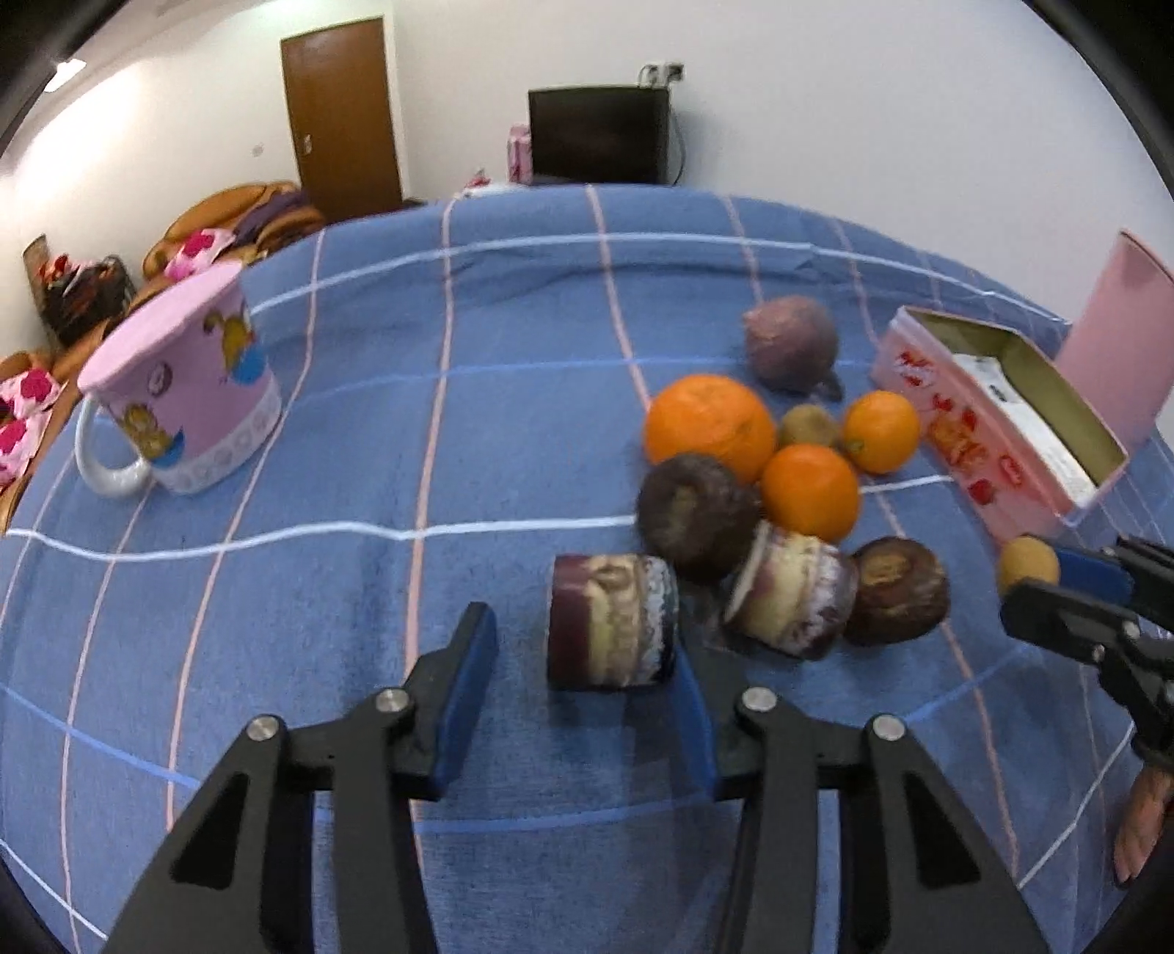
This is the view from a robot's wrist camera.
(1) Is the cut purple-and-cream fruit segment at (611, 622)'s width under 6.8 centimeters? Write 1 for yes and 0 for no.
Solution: 1
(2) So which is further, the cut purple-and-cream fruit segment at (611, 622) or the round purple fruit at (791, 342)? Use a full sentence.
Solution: Out of the cut purple-and-cream fruit segment at (611, 622) and the round purple fruit at (791, 342), the one further from the camera is the round purple fruit.
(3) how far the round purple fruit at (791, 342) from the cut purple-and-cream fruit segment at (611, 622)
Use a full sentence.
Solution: The vector from the round purple fruit at (791, 342) to the cut purple-and-cream fruit segment at (611, 622) has a length of 15.1 centimeters.
